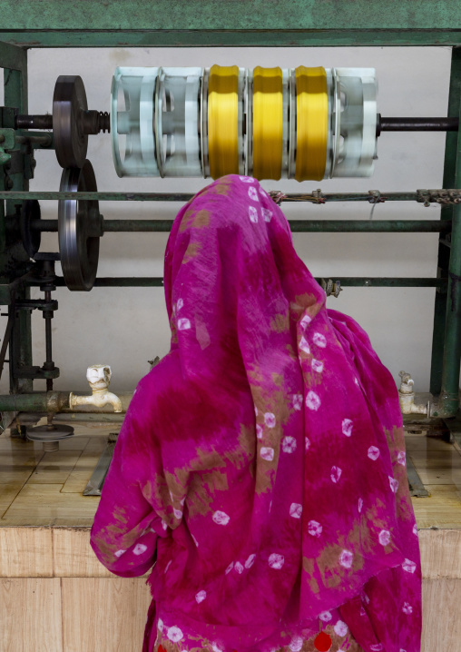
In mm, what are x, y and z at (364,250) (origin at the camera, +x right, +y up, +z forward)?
(564, 319, 3227)

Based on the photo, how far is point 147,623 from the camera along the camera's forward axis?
1.54m

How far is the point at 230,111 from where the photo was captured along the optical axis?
1979mm

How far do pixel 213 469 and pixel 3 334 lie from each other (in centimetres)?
230

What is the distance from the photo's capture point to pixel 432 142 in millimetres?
3129

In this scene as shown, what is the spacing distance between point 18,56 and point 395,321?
6.24 ft

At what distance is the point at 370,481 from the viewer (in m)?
1.34

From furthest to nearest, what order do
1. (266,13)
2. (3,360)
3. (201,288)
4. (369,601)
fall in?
1. (3,360)
2. (266,13)
3. (369,601)
4. (201,288)

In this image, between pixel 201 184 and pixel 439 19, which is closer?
pixel 439 19

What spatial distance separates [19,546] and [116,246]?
1550mm

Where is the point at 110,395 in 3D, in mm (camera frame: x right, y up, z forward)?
(-357, -206, 2271)

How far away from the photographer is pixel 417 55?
119 inches

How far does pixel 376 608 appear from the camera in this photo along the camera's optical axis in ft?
4.58

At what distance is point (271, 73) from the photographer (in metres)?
2.02

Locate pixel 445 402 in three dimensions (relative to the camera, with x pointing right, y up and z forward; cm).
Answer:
(63, -23, 225)

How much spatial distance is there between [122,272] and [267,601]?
2.13 metres

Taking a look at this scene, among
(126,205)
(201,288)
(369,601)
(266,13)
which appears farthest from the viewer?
(126,205)

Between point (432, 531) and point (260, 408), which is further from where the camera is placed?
point (432, 531)

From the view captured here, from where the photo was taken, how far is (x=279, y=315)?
125cm

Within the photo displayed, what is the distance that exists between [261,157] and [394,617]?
1.18 meters

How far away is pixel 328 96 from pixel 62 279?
0.97 m

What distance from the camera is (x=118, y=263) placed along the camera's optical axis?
10.7 feet

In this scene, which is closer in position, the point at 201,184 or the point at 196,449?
the point at 196,449
